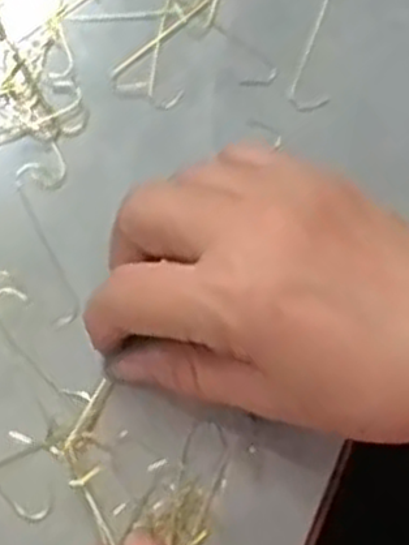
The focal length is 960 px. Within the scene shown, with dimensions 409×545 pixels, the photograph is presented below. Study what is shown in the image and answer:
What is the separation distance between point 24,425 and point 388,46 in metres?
0.201

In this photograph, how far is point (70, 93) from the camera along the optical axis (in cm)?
37.0

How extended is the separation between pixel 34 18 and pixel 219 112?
0.084 meters

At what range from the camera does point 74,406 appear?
1.077ft

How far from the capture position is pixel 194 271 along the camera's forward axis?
28.1cm

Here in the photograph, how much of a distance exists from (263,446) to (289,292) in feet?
0.239

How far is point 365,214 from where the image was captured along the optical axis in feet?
0.970

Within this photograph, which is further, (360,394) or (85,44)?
(85,44)

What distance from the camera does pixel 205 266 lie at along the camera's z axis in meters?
0.280

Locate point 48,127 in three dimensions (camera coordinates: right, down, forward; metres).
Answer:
(-0.060, -0.056, 0.365)

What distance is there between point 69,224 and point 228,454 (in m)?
0.101

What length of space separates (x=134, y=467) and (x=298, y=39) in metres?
0.176

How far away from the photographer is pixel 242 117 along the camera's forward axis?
1.207ft

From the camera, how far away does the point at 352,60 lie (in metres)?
0.371

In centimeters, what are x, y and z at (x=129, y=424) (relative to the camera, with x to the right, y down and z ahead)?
(-2.6, 5.2, 33.2)

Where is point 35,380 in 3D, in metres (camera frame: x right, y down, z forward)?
(-0.058, 0.037, 0.333)

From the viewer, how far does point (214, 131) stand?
0.366 meters

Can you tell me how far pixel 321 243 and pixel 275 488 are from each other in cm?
9.0

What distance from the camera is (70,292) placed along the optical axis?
345 millimetres
